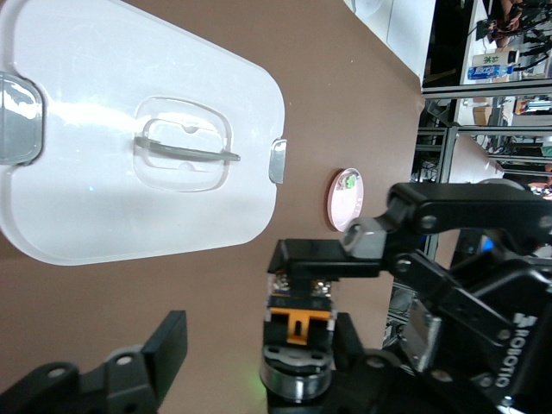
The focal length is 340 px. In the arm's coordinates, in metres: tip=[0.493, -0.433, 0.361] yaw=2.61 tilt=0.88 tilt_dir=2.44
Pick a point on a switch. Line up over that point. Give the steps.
Switch: pixel (297, 322)
Going straight down, the gripper lands at: (257, 337)
Gap right in the image ~ 0.013 m
Gap up in the image ~ 0.008 m
Image right, in the arm's axes = (cos(yaw), sin(yaw)) = (cos(2.61), sin(2.61)) = (-0.862, 0.507)
Image up, in the arm's axes = (-sin(yaw), cos(yaw)) = (-0.507, -0.862)
Move = gap right * image right + gap up * image up = 0.013 * (-0.862, 0.507) + 0.008 * (-0.507, -0.862) = (-0.015, 0.000) m
New position = tip + move = (0.493, -0.433) + (-0.015, 0.000) = (0.478, -0.433) m
Length of the move = sqrt((-0.015)**2 + 0.000**2) = 0.015 m
Lined up before moving (within 0.02 m)? 0.015 < 0.02, so yes
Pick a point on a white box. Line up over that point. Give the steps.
White box: pixel (104, 207)
Going straight down, the gripper lands at: (257, 337)
Gap right in the image ~ 0.022 m (measured parallel to the ground, though from here the point appears left of the landing spot)
Gap up in the image ~ 0.036 m
Image right, in the arm's axes = (cos(yaw), sin(yaw)) = (cos(2.61), sin(2.61)) = (-0.862, 0.507)
Image up, in the arm's axes = (-sin(yaw), cos(yaw)) = (-0.507, -0.862)
Move = gap right * image right + gap up * image up = 0.022 * (-0.862, 0.507) + 0.036 * (-0.507, -0.862) = (-0.037, -0.020) m
New position = tip + move = (0.493, -0.433) + (-0.037, -0.020) = (0.456, -0.453) m
Length of the move = sqrt((-0.037)**2 + (-0.020)**2) = 0.042 m
Lined up before moving (within 0.02 m)? 0.042 >= 0.02, so no
